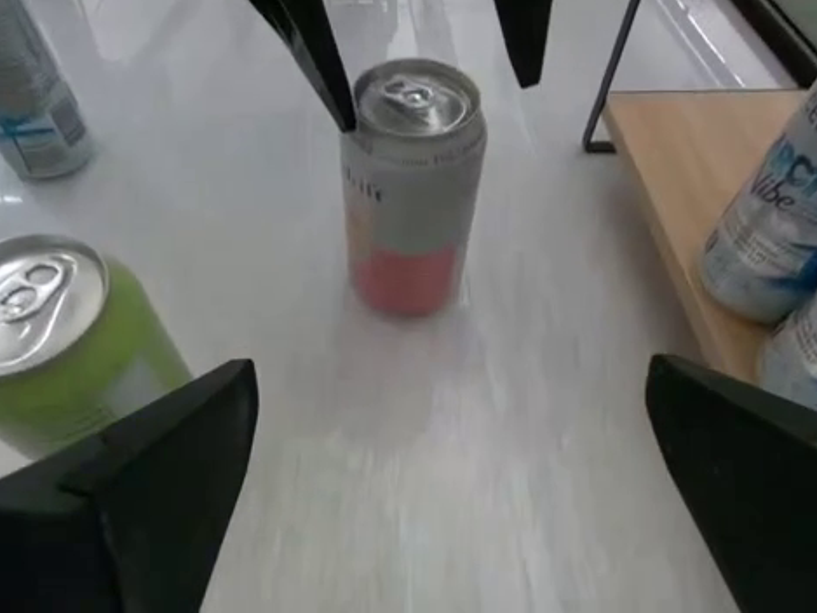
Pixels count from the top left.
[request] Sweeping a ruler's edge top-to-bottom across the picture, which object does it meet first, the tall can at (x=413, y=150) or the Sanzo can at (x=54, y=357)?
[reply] The tall can.
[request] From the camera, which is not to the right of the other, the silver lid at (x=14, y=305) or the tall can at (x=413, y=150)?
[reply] The silver lid.
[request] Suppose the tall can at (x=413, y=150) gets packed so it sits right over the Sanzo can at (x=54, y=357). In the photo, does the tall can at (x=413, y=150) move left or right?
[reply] Left.
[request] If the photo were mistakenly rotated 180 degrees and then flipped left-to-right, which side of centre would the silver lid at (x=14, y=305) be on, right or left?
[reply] Left.
